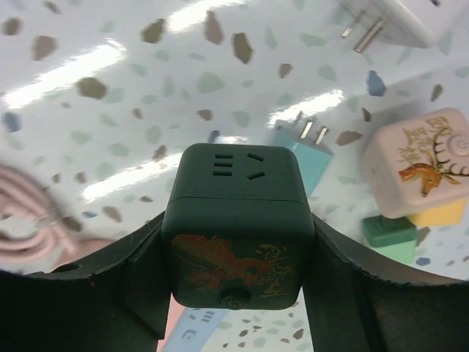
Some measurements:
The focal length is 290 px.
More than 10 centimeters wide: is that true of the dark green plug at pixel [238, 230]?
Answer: No.
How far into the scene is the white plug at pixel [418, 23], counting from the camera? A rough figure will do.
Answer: About 15 centimeters.
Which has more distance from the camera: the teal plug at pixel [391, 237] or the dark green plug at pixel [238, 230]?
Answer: The teal plug.
